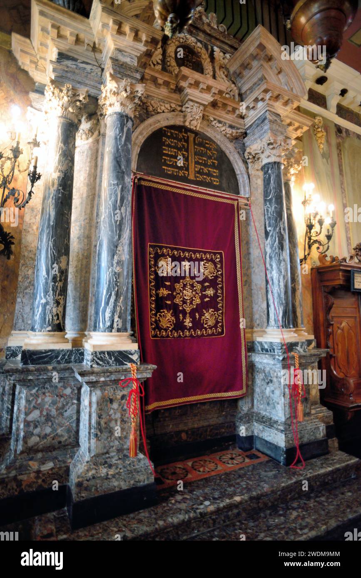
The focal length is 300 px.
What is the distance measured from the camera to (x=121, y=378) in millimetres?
2377

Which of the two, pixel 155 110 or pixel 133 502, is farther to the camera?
pixel 155 110

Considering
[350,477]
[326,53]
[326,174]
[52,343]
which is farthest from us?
[326,174]

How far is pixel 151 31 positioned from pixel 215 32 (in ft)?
5.45

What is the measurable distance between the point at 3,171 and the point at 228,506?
3.45 metres

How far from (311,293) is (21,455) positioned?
393cm

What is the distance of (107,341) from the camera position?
8.00 feet

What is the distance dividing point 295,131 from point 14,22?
342cm

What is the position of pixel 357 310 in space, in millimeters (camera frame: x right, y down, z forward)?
(2597, 315, 4434)

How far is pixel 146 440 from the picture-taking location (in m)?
2.91

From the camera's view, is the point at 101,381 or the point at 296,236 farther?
the point at 296,236

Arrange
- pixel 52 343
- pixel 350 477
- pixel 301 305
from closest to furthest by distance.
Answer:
pixel 52 343 < pixel 350 477 < pixel 301 305

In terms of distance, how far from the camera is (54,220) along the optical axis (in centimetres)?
266

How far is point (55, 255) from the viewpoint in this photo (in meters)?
2.62

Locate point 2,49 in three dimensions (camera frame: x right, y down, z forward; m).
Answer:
(-1.74, -2.34, 2.96)

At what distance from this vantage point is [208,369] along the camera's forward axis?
10.7ft

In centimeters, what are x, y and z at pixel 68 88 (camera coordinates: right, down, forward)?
(-102, -184, 277)

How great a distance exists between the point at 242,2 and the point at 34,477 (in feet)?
20.4

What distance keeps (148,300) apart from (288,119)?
117 inches

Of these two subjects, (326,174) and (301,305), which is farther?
(326,174)

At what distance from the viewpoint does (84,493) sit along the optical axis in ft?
6.87

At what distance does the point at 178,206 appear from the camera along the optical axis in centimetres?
331

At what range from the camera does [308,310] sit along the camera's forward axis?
14.2 feet
